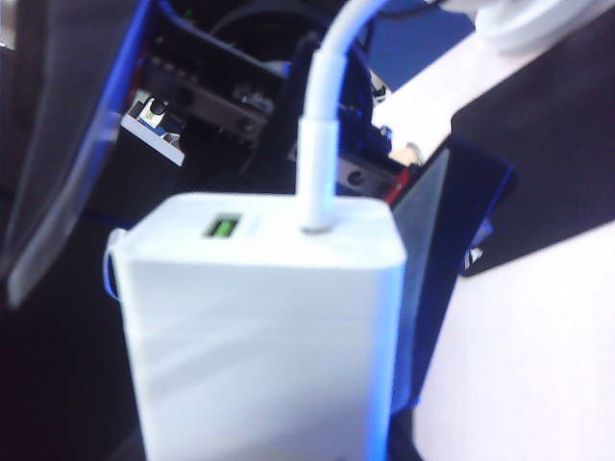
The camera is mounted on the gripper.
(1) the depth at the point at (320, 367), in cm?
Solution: 6.6 cm
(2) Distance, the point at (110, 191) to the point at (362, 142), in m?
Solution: 0.356 m
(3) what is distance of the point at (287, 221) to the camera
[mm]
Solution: 74 mm
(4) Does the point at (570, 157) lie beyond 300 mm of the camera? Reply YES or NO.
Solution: YES
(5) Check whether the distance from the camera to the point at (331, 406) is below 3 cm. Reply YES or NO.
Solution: NO
